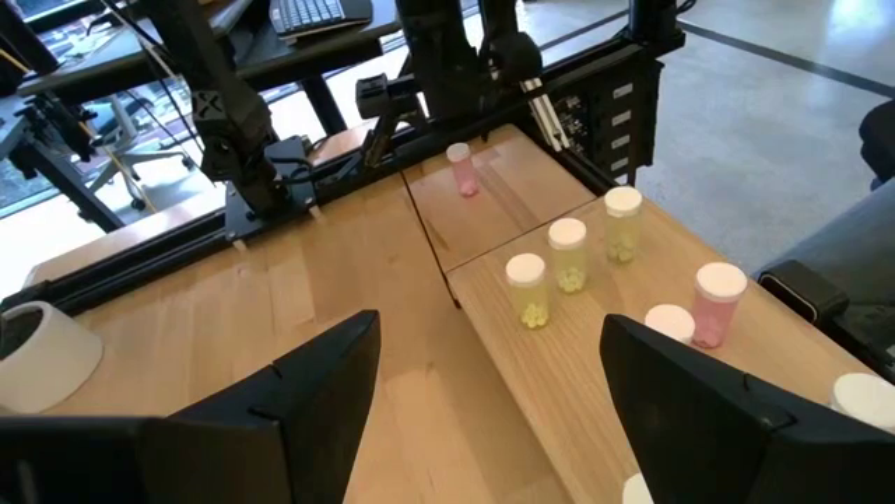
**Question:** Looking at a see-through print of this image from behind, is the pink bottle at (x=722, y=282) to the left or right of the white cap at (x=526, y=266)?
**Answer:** Left.

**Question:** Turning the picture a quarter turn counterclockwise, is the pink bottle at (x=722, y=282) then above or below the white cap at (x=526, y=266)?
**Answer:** Above.

